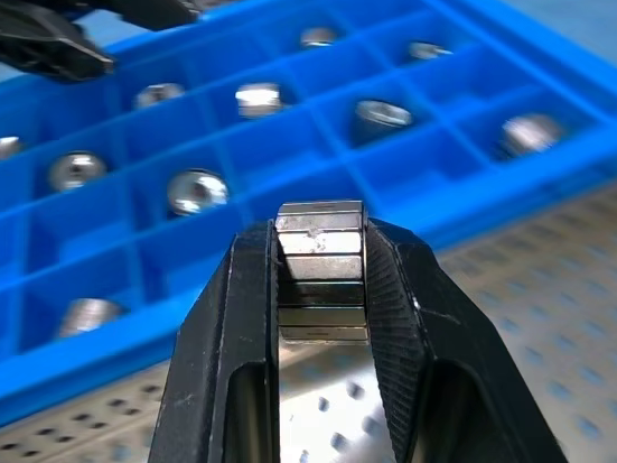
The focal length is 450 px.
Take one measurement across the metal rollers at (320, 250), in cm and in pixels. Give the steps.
Physical span ~ 3.1 cm
Opposite edges: (320, 202), (322, 341)
Span in the image = sqrt((322 - 320)**2 + (341 - 202)**2) = 139 px
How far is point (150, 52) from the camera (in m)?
0.278
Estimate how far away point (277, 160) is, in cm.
23.7
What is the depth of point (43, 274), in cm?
18.5
